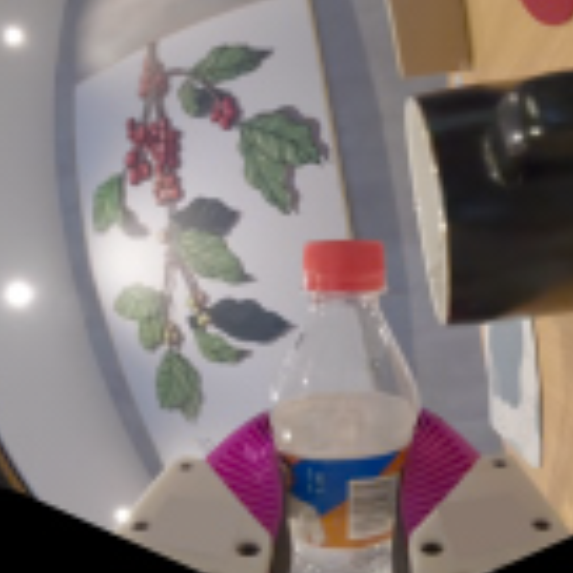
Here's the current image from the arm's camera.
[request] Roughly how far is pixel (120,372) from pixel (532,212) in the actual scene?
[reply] 1.97 m.
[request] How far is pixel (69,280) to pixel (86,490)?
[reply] 1.14 m.
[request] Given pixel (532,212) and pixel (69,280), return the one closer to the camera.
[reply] Pixel (532,212).
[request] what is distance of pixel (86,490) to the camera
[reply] 1.52 m.
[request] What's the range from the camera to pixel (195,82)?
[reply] 1.25 m.
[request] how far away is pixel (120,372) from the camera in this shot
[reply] 1.75 m.
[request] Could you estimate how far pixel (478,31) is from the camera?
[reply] 0.23 m.
